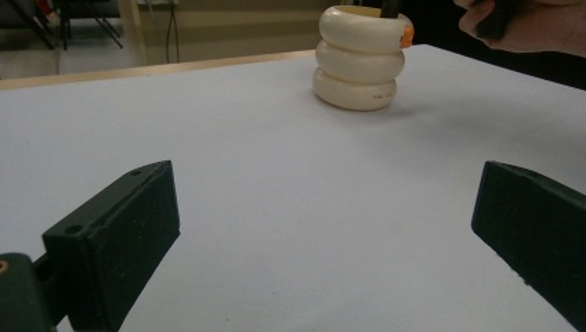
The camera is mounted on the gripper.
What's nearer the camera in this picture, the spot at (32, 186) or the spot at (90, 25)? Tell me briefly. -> Should be the spot at (32, 186).
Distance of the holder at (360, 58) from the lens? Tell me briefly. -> I'd say 31.4 centimeters.
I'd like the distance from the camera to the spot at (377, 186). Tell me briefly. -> 23.9 centimeters, roughly.
